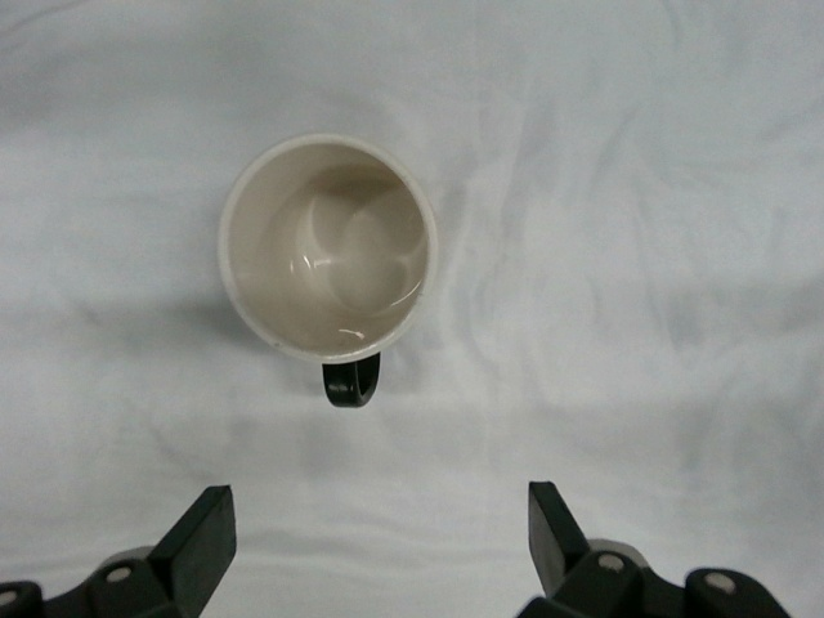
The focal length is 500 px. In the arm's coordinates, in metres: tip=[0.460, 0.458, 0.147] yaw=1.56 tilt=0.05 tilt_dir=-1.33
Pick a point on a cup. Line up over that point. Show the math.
Cup: pixel (327, 245)
Going straight down, the gripper lands at: (406, 384)
Offset right in the picture ≈ -0.043 m
Offset up in the picture ≈ 0.082 m
Picture right, in the arm's axes = (cos(yaw), sin(yaw)) = (cos(1.56), sin(1.56)) = (0.011, 1.000)
Picture up, in the arm's axes = (-sin(yaw), cos(yaw)) = (-1.000, 0.011)
Move = offset right · picture right + offset up · picture up = -0.043 · (0.011, 1.000) + 0.082 · (-1.000, 0.011) = (-0.082, -0.042) m
Target = tip + move = (0.460, 0.458) + (-0.082, -0.042) = (0.378, 0.416) m
Distance to move = √((-0.082)² + (-0.042)²) = 0.092 m
Already lined up (within 0.02 m)? 0.092 ≥ 0.02, so no
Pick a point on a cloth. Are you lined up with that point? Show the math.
Cloth: pixel (616, 157)
Going straight down, the gripper lands at: (406, 384)
Offset right in the picture ≈ 0.119 m
Offset up in the picture ≈ 0.128 m
Picture right, in the arm's axes = (cos(yaw), sin(yaw)) = (cos(1.56), sin(1.56)) = (0.011, 1.000)
Picture up, in the arm's axes = (-sin(yaw), cos(yaw)) = (-1.000, 0.011)
Move = offset right · picture right + offset up · picture up = 0.119 · (0.011, 1.000) + 0.128 · (-1.000, 0.011) = (-0.127, 0.120) m
Target = tip + move = (0.460, 0.458) + (-0.127, 0.120) = (0.333, 0.578) m
Distance to move = √((-0.127)² + 0.120²) = 0.175 m
Lined up (within 0.02 m)? 0.175 ≥ 0.02, so no
